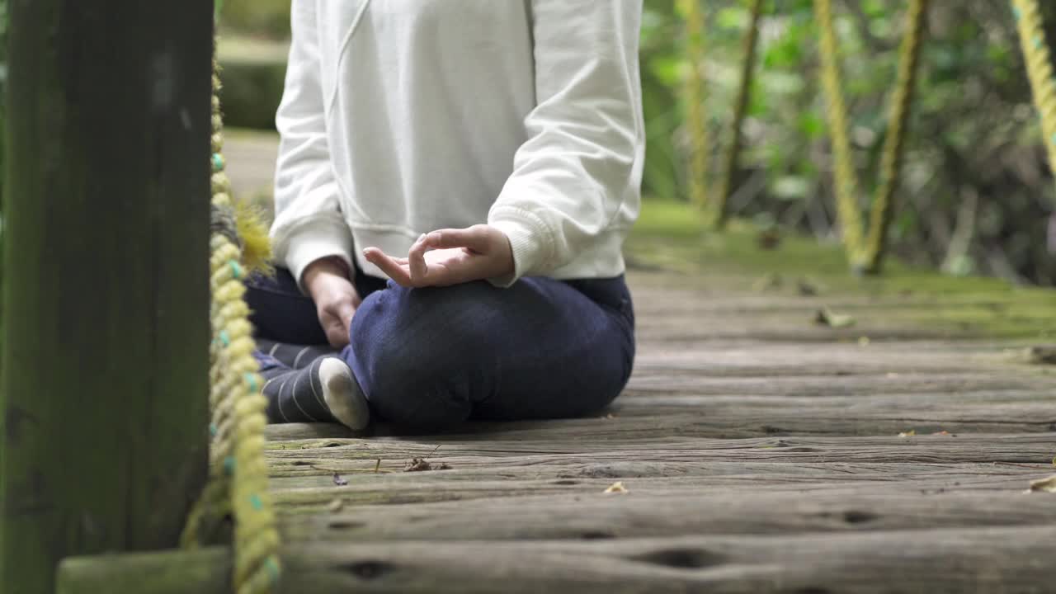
I want to know how far the striped sock seen at 315,393 is from the sweatshirt cuff seen at 523,243.
=> 0.35 m
Does the striped sock seen at 315,393 measure less than 0.05 m from side to side? Yes or no?
=> no
Checking: how far is the navy blue pants from my camera right now?
=> 2.10 m
